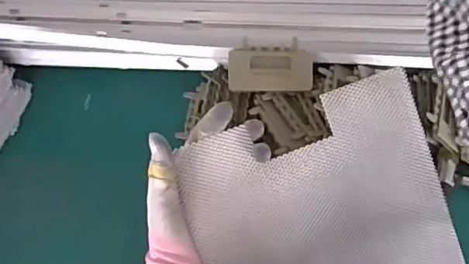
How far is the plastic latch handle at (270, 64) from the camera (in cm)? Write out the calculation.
Edges: (227, 68), (313, 66)
Actual span ≈ 8.8 cm
Apparent span = √((313 − 227)² + (68 − 66)²) = 86 px
Focal length ≈ 510 px
Distance = focal length × actual span ÷ apparent span = 510 × 8.8 ÷ 86 = 52.2 cm
